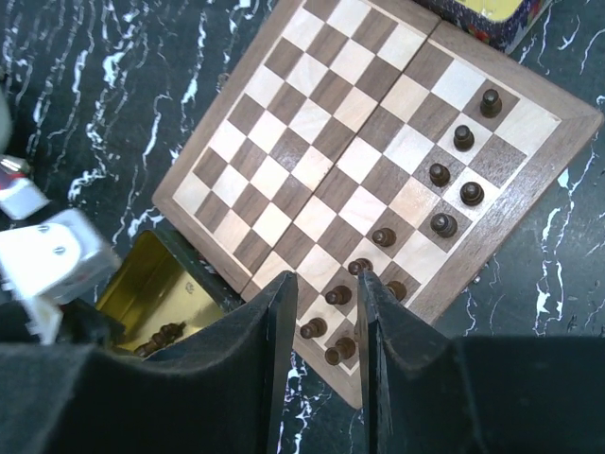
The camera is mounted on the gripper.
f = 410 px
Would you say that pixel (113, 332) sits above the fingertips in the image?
no
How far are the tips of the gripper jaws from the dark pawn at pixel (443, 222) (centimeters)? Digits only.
15.5
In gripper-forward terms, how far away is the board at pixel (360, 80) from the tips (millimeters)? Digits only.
233
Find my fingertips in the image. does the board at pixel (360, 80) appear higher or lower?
higher
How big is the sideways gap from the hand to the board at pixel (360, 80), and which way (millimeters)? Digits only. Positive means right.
+23
